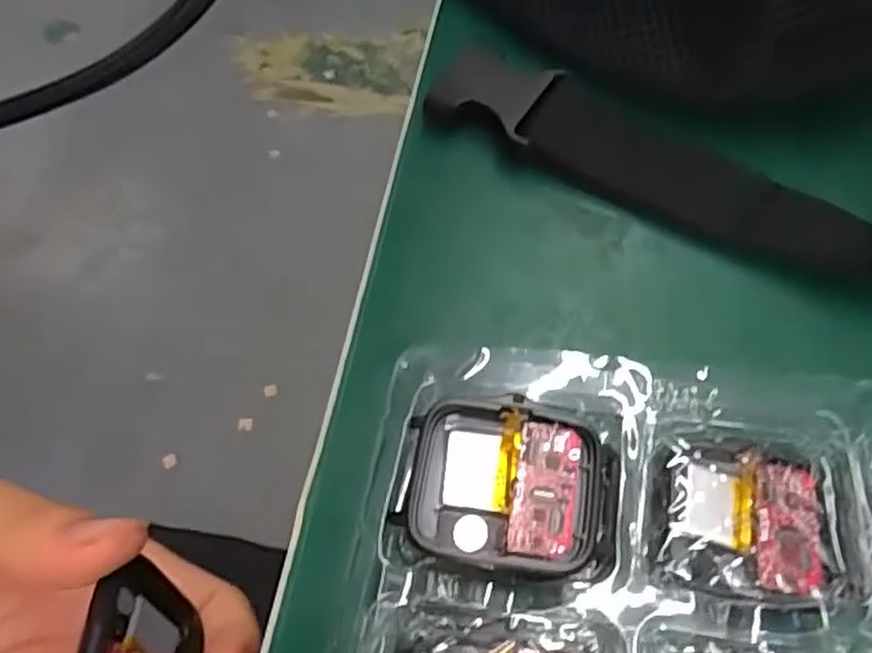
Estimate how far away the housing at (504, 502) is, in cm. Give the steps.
Edge pixels: (389, 513), (614, 513)
True size: about 5.3 cm
Apparent size = 614 - 389 = 225 px
Focal length: about 710 px
Depth = focal length * true size / apparent size = 710 * 5.3 / 225 = 16.7 cm
